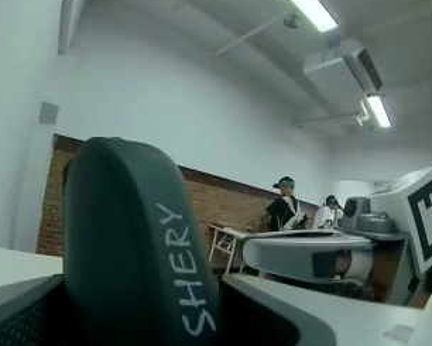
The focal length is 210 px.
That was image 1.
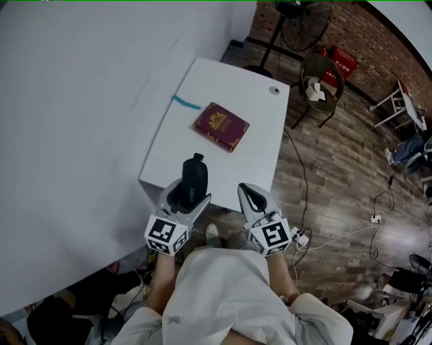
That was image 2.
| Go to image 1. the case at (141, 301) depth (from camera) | 0.3 ft |
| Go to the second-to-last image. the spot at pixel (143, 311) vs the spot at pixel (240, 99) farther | the spot at pixel (240, 99) |
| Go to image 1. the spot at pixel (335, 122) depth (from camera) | 13.7 ft |
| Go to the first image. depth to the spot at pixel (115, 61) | 6.2 ft |
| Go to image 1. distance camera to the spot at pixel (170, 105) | 7.8 ft |
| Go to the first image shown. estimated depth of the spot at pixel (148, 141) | 7.2 ft |
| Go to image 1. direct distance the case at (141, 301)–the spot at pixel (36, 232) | 6.8 ft |
